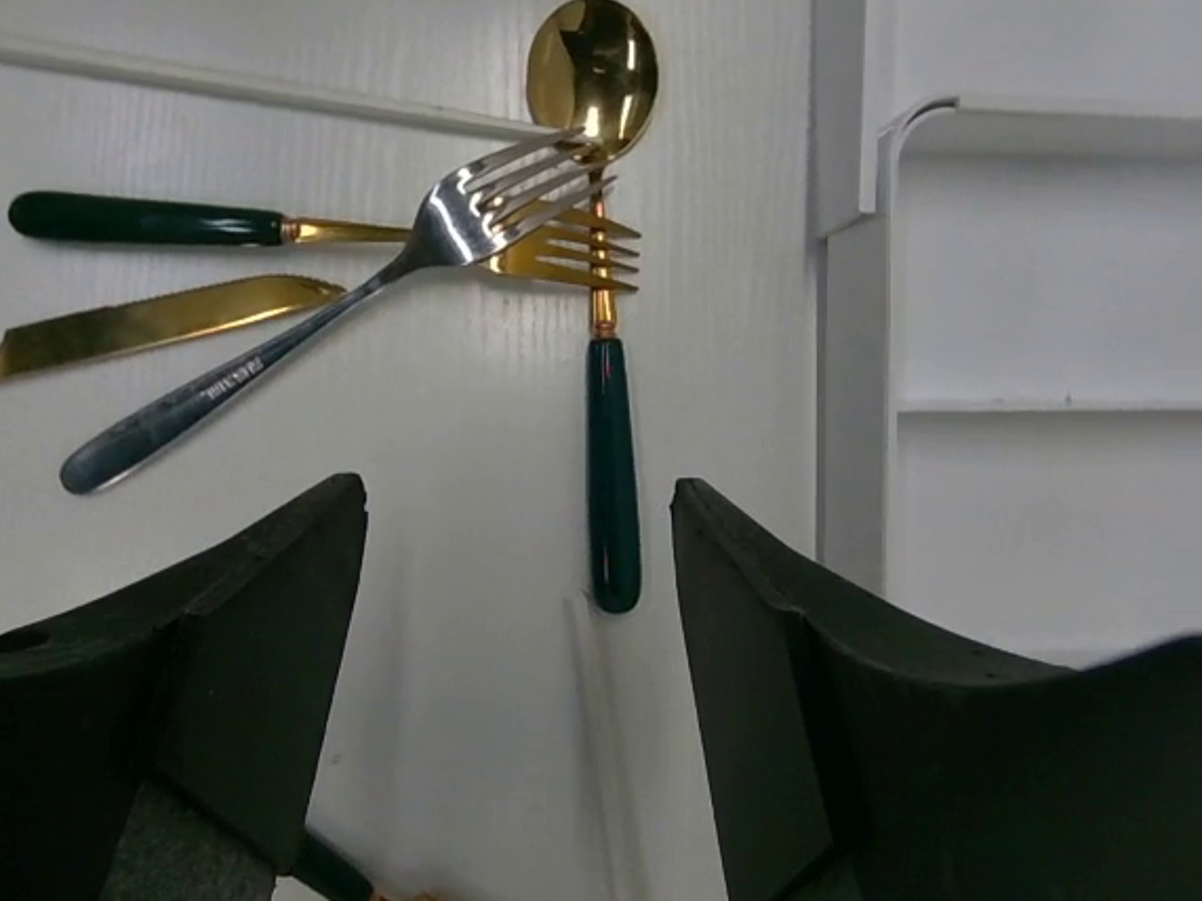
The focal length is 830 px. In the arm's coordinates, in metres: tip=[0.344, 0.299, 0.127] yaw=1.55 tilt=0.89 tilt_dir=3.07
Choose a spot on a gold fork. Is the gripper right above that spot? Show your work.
Gold fork: pixel (558, 253)
Where the gripper would land: (507, 456)
Error right in the image ≈ 0.016 m
Error up in the image ≈ 0.062 m
Image right, in the arm's axes = (cos(yaw), sin(yaw)) = (cos(1.55), sin(1.55)) = (0.021, 1.000)
Image up, in the arm's axes = (-sin(yaw), cos(yaw)) = (-1.000, 0.021)
Move = error right × image right + error up × image up = 0.016 × (0.021, 1.000) + 0.062 × (-1.000, 0.021) = (-0.062, 0.017) m
Goal = tip + move = (0.344, 0.299) + (-0.062, 0.017) = (0.282, 0.316) m
Length of the move = √((-0.062)² + 0.017²) = 0.064 m
Lined up (within 0.02 m)? 0.064 ≥ 0.02, so no
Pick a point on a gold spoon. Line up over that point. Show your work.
Gold spoon: pixel (592, 57)
Where the gripper would land: (507, 456)
Error right in the image ≈ 0.025 m
Error up in the image ≈ 0.124 m
Image right, in the arm's axes = (cos(yaw), sin(yaw)) = (cos(1.55), sin(1.55)) = (0.021, 1.000)
Image up, in the arm's axes = (-sin(yaw), cos(yaw)) = (-1.000, 0.021)
Move = error right × image right + error up × image up = 0.025 × (0.021, 1.000) + 0.124 × (-1.000, 0.021) = (-0.123, 0.028) m
Goal = tip + move = (0.344, 0.299) + (-0.123, 0.028) = (0.221, 0.327) m
Length of the move = √((-0.123)² + 0.028²) = 0.126 m
Already lined up (within 0.02 m)? 0.126 ≥ 0.02, so no
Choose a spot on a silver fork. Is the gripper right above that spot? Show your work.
Silver fork: pixel (478, 207)
Where the gripper would land: (507, 456)
Error right in the image ≈ -0.009 m
Error up in the image ≈ 0.076 m
Image right, in the arm's axes = (cos(yaw), sin(yaw)) = (cos(1.55), sin(1.55)) = (0.021, 1.000)
Image up, in the arm's axes = (-sin(yaw), cos(yaw)) = (-1.000, 0.021)
Move = error right × image right + error up × image up = -0.009 × (0.021, 1.000) + 0.076 × (-1.000, 0.021) = (-0.076, -0.007) m
Goal = tip + move = (0.344, 0.299) + (-0.076, -0.007) = (0.268, 0.292) m
Length of the move = √((-0.076)² + (-0.007)²) = 0.076 m
Lined up (within 0.02 m)? 0.076 ≥ 0.02, so no
